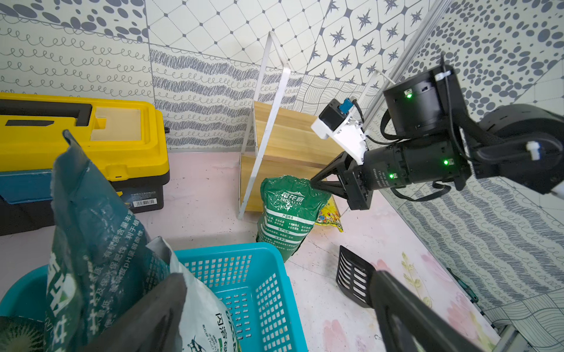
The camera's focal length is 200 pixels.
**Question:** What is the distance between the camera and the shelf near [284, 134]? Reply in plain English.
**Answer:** From the lens, the shelf near [284, 134] is about 450 mm away.

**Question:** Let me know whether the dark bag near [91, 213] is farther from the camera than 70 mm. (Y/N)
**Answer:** Y

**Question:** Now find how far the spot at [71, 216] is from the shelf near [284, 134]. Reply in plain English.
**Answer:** Straight-line distance, the shelf near [284, 134] to the spot at [71, 216]: 368 mm.

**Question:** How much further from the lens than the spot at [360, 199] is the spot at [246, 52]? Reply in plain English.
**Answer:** The front-to-back separation from the spot at [360, 199] back to the spot at [246, 52] is 233 mm.

